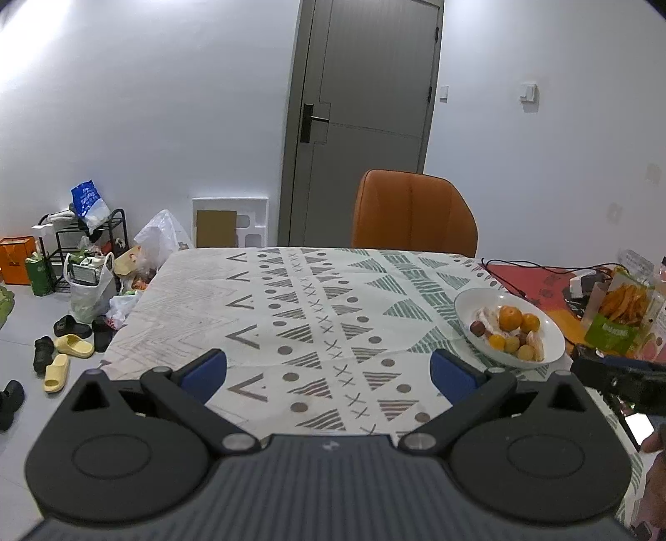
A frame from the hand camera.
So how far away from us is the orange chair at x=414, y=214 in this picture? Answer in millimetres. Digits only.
948

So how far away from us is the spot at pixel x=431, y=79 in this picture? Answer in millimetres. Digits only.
1530

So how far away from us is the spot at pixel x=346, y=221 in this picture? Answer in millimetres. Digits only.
1849

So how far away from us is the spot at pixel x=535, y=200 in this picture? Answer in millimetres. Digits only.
967

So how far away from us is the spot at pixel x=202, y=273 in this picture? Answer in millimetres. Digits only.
504

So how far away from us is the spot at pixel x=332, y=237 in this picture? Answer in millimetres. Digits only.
1877

